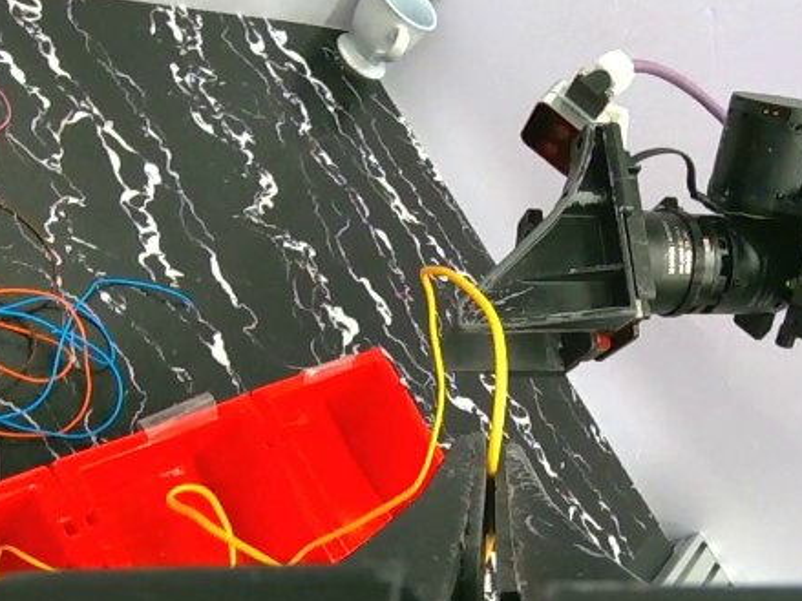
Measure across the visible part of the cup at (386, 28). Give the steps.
Physical size ~ 7.7 cm
Endpoints: (358, 1), (408, 50)
Size in pixels = sqrt((408 - 358)**2 + (50 - 1)**2) = 70 px
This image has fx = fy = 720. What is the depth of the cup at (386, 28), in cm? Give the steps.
Depth = focal length * physical size / size in pixels = 720 * 7.7 / 70 = 79.2 cm
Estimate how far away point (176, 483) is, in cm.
46.5
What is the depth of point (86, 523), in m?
0.349
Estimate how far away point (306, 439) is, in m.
0.549
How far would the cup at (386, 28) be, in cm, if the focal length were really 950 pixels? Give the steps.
Depth = focal length * physical size / size in pixels = 950 * 7.7 / 70 = 104.5 cm
